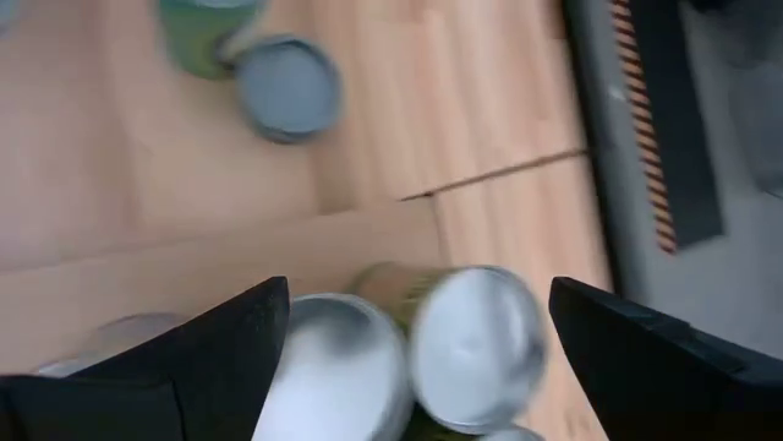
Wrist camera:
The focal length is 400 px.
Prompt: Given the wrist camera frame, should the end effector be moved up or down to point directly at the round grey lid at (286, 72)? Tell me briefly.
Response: Up, in the camera frame.

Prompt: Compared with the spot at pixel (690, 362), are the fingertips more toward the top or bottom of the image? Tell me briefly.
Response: The fingertips are nearer the top of the image than the spot at pixel (690, 362).

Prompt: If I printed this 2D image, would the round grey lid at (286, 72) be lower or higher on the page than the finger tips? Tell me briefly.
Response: In the 2D image, the round grey lid at (286, 72) appears higher than the finger tips.

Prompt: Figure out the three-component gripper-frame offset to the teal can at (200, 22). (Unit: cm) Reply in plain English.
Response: Looks like 10.7 centimetres to the left, 8.1 centimetres up and 12.8 centimetres forward.

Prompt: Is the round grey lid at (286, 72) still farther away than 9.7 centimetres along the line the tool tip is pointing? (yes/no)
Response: Yes.

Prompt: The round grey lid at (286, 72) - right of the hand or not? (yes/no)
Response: No.

